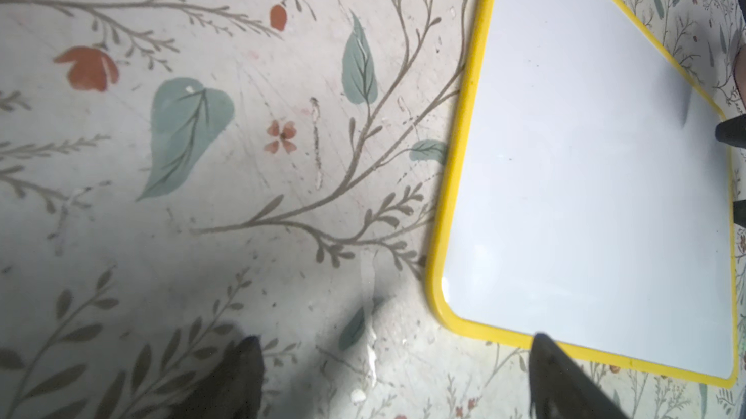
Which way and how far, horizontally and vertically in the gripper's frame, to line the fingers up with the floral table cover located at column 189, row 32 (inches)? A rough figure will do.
2 in to the left / 3 in up
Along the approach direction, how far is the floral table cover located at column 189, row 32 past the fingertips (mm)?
41 mm
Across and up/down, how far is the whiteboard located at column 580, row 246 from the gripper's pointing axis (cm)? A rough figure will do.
10 cm to the right / 3 cm down
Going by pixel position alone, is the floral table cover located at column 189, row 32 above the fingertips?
yes
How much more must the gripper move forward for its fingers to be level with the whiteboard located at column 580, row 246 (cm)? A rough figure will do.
8 cm
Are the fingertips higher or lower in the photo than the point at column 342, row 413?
higher
